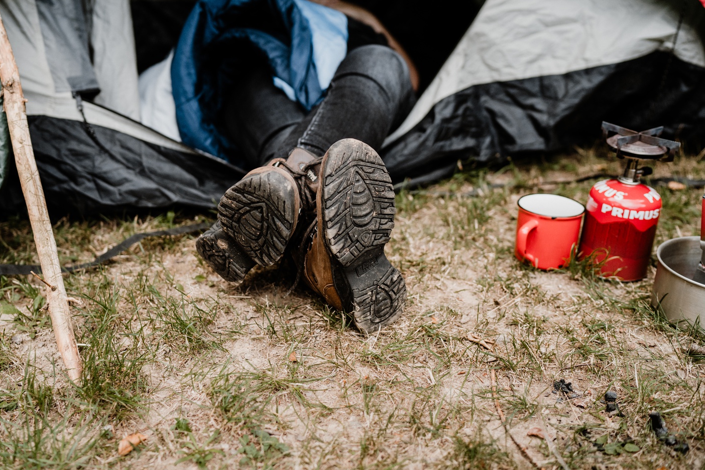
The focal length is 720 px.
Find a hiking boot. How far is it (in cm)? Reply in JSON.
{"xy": [354, 237], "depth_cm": 98.6}
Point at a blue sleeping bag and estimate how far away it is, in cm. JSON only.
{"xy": [238, 46], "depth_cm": 147.3}
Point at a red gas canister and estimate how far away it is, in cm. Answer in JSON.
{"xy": [626, 206], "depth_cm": 114.4}
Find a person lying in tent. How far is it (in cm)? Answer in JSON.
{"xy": [301, 141], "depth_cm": 112.7}
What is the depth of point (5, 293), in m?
1.219
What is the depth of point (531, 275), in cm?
123.9
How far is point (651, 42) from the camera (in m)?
1.476
